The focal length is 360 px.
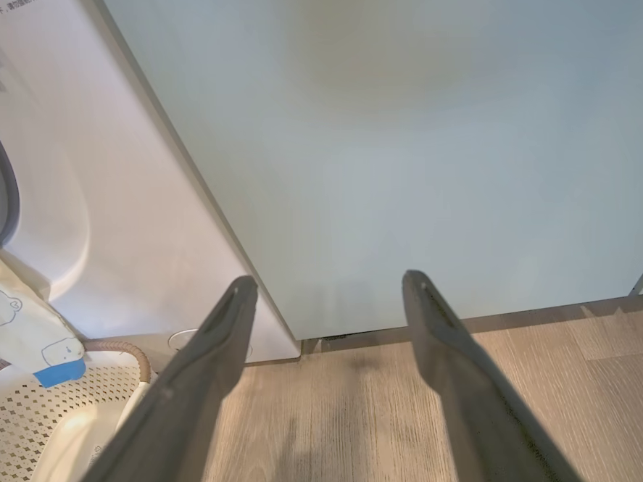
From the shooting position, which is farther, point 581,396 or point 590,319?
point 590,319

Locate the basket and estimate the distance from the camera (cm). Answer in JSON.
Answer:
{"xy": [12, 414], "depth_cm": 50.6}

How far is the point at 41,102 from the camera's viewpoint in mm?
230

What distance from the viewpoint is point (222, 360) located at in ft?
0.259

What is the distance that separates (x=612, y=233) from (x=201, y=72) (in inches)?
15.47

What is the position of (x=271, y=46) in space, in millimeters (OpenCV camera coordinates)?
(-30, -115, 208)

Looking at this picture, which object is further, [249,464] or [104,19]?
[249,464]

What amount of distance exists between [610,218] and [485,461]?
0.360 meters

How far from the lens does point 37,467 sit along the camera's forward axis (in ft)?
1.701

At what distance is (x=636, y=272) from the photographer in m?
0.380

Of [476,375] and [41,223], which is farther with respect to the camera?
[41,223]

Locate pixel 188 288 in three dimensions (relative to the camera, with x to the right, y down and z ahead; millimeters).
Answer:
(-144, 52, 384)

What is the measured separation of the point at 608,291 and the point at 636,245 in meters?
0.086

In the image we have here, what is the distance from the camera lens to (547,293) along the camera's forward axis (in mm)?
405

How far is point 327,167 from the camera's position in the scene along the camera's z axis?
0.889 ft

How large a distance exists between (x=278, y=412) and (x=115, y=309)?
0.846ft

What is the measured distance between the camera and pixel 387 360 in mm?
514

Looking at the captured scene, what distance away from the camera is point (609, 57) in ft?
0.697
